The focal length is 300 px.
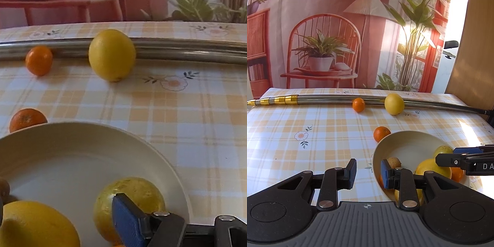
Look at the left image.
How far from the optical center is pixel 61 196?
0.230 metres

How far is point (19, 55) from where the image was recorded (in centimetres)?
40.1

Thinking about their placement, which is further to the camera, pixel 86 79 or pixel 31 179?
pixel 86 79

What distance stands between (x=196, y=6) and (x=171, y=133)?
0.555 meters

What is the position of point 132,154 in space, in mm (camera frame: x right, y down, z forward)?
(7, 25, 242)

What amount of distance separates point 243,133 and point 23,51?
30.7 centimetres

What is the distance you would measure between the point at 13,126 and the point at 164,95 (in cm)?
16.5

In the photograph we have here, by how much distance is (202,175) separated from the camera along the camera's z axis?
0.244m

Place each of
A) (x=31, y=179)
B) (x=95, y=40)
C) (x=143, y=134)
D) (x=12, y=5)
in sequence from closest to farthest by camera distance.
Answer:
(x=31, y=179) < (x=143, y=134) < (x=95, y=40) < (x=12, y=5)

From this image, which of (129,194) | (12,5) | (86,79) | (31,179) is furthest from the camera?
(12,5)

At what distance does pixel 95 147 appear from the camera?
256mm

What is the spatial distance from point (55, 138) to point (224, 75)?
0.217 metres

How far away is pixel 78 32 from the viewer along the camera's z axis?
1.548ft

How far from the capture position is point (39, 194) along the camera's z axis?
0.232 metres

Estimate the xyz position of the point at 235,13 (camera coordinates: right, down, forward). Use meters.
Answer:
(0.301, -0.276, 0.696)

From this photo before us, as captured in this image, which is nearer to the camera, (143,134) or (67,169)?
(67,169)

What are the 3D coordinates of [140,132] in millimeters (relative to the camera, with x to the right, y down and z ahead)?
(16, 9, 288)

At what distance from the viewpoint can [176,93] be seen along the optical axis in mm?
330

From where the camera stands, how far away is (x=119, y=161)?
9.71 inches

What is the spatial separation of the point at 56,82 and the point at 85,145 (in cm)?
13.7

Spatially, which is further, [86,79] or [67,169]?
[86,79]

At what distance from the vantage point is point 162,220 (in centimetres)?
9.7

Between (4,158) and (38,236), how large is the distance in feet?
0.430
